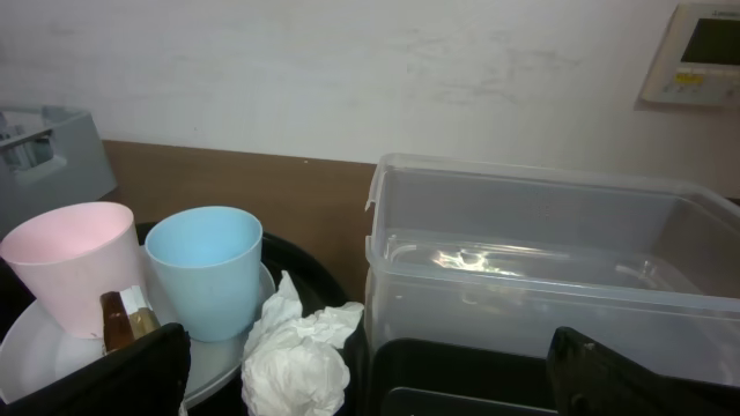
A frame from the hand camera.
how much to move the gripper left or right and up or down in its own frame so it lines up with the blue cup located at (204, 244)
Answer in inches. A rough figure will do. Left by 5 in and down by 3 in.
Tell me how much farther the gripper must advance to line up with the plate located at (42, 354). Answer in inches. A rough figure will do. 5 in.
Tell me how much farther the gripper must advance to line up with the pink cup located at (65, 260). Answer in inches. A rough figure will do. 5 in.
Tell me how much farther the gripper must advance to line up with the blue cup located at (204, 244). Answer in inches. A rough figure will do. 7 in.
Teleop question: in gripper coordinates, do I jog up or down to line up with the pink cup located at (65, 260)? Down.
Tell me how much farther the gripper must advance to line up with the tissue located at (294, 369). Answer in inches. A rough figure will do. 4 in.
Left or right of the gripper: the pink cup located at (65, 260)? Left.
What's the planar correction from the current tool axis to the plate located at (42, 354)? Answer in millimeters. Left by 230 mm and down by 133 mm.
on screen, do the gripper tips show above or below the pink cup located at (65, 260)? Below.
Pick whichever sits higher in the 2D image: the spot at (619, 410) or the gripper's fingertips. The gripper's fingertips.
